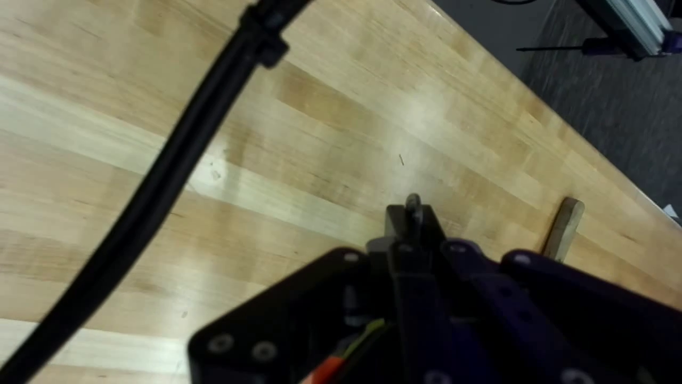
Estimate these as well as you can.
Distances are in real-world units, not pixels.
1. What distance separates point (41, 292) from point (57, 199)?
Approximately 57 mm.
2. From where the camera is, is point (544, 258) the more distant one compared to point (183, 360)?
Yes
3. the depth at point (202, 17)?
It's 232 mm away.
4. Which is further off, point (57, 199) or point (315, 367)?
Point (57, 199), I'd say.
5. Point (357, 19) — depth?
Point (357, 19) sits about 279 mm away.
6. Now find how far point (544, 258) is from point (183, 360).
Straight line: 107 mm.
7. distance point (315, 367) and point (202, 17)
It's about 211 mm.
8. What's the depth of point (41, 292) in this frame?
The depth is 228 mm.
